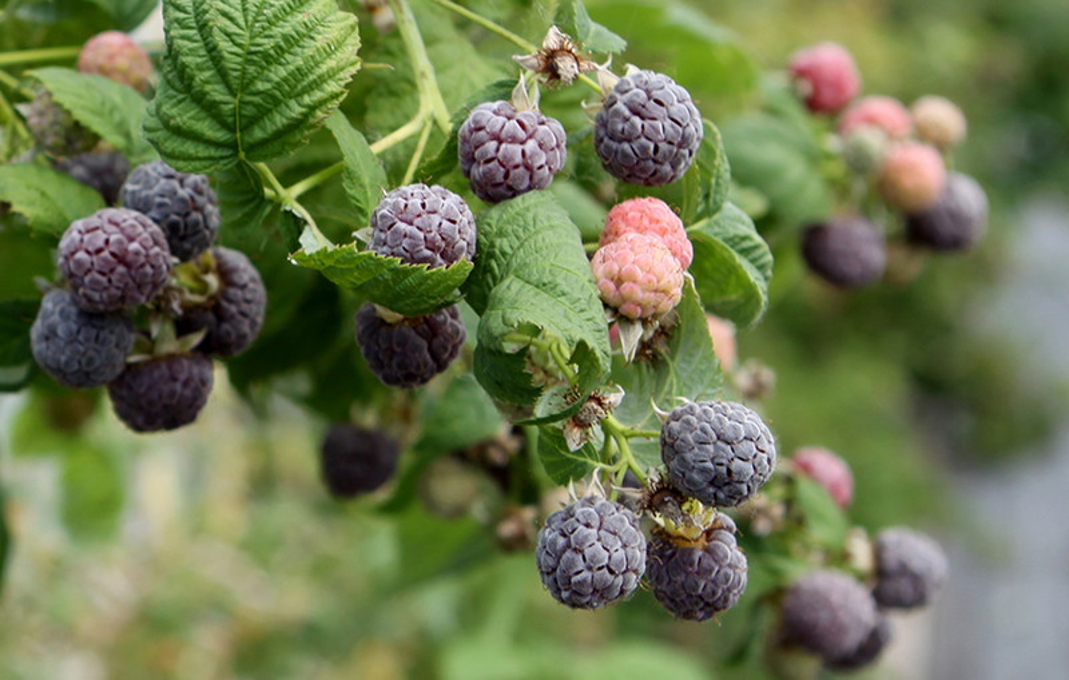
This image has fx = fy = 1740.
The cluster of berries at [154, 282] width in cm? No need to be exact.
3cm
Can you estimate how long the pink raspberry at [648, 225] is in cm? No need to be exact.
1cm
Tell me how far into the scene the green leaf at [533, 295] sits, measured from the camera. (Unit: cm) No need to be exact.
21cm
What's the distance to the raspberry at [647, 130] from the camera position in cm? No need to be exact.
23cm
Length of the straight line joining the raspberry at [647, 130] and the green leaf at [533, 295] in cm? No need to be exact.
3cm
